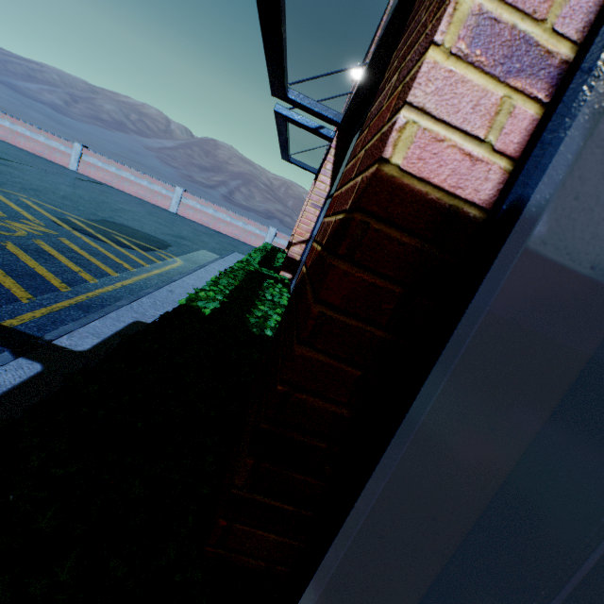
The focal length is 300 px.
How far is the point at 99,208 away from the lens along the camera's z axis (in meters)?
10.8

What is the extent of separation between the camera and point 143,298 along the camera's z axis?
501 cm

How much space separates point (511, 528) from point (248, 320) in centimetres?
229

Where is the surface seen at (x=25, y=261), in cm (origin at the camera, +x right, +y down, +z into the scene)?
(-438, -63, 477)

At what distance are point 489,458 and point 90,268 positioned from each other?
6562 mm

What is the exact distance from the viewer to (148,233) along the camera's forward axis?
10.2m

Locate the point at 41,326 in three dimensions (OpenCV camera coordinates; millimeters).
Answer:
(-3012, 278, 3486)

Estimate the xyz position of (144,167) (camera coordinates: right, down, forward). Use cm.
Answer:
(-3984, -3409, 7656)

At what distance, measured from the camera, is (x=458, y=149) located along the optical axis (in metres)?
0.63

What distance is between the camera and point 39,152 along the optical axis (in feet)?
57.3

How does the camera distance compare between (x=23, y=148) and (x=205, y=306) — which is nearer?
(x=205, y=306)

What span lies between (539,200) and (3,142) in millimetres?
24905

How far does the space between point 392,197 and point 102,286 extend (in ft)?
18.6

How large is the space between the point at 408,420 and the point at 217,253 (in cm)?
1200

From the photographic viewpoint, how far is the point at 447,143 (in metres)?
0.63

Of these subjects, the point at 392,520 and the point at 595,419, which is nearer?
the point at 595,419

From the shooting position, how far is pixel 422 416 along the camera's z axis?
737mm

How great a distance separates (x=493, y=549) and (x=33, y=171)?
17.2 metres

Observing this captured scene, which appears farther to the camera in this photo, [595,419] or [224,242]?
[224,242]

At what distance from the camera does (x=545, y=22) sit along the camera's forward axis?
1.91 ft

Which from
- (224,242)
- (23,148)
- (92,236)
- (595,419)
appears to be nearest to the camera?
(595,419)

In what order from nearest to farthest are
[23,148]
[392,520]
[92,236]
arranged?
[392,520]
[92,236]
[23,148]

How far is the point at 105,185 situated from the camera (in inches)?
676
